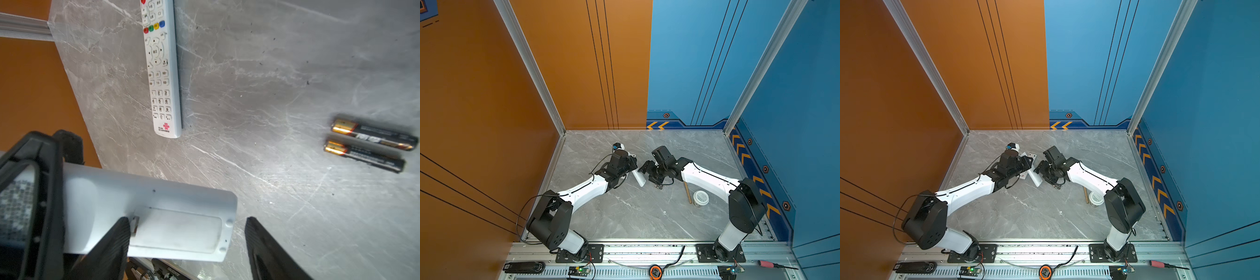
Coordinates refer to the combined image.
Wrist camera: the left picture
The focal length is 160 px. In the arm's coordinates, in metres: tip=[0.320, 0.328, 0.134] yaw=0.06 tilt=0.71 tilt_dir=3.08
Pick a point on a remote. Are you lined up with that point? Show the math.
Remote: pixel (166, 218)
Where the gripper would land if lowered vertically: (204, 209)
Offset right in the image ≈ -0.015 m
Offset up in the image ≈ 0.000 m
Image right, in the arm's axes = (cos(yaw), sin(yaw)) = (cos(0.06), sin(0.06)) = (0.998, 0.060)
Image up, in the arm's axes = (-sin(yaw), cos(yaw)) = (-0.060, 0.998)
Move = offset right * image right + offset up * image up = -0.015 * (0.998, 0.060) + 0.000 * (-0.060, 0.998) = (-0.015, -0.001) m
Target = tip + move = (0.320, 0.328) + (-0.015, -0.001) = (0.305, 0.327) m
Length of the move = sqrt((-0.015)^2 + (-0.001)^2) = 0.015 m
Lined up (within 0.02 m)? 0.015 < 0.02, so yes
